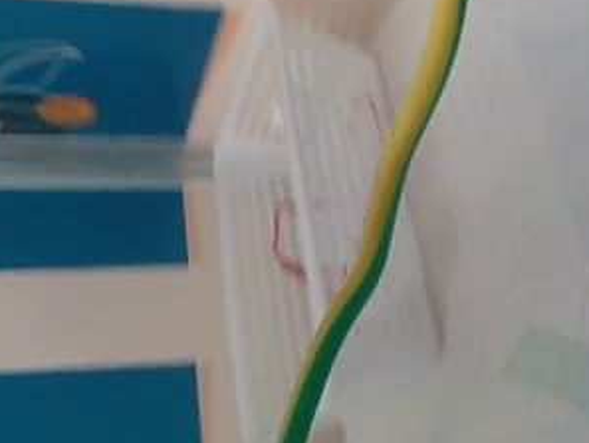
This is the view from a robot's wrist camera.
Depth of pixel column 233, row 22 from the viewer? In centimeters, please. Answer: around 69.4 cm
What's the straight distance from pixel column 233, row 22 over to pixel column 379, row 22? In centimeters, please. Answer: around 13.0 cm
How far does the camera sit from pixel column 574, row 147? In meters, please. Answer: around 0.423 m
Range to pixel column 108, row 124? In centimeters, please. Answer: around 83.5 cm
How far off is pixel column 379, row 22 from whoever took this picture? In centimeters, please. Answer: around 67.6 cm
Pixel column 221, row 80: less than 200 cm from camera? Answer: yes
